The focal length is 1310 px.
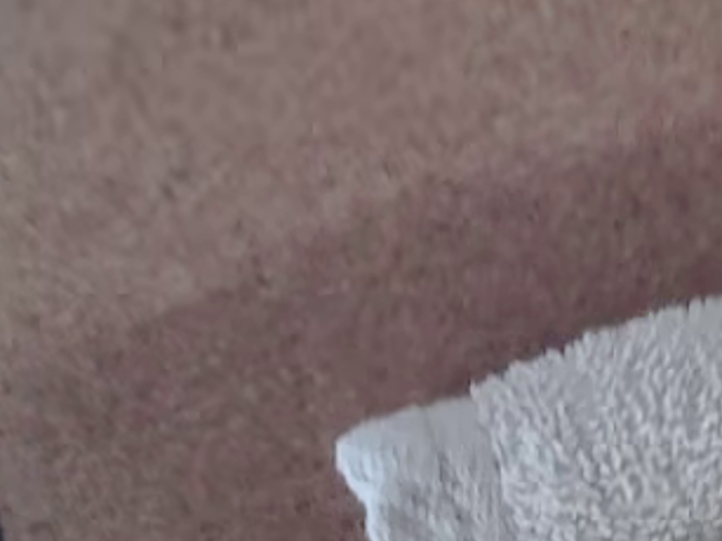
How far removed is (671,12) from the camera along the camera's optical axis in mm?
167

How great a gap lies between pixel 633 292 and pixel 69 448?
0.083 metres

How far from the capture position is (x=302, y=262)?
0.175 metres

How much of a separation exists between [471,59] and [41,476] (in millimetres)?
86

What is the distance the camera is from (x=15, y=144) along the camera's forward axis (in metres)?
0.173

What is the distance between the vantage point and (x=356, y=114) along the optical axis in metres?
0.171

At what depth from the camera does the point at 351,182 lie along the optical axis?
17.3 cm

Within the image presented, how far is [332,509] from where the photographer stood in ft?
0.598

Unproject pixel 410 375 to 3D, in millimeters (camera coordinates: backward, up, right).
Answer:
(-178, -14, 7)

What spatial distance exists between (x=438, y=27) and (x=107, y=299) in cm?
5.9

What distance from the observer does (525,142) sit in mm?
171

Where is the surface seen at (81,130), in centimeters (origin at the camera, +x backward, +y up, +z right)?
(-17.2, 1.9, -3.9)

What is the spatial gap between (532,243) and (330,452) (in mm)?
41

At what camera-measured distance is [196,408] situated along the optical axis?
18.0 centimetres

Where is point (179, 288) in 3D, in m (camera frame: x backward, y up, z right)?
(-0.176, -0.002, -0.025)

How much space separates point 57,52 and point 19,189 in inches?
0.77

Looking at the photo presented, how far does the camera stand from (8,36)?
0.170 m
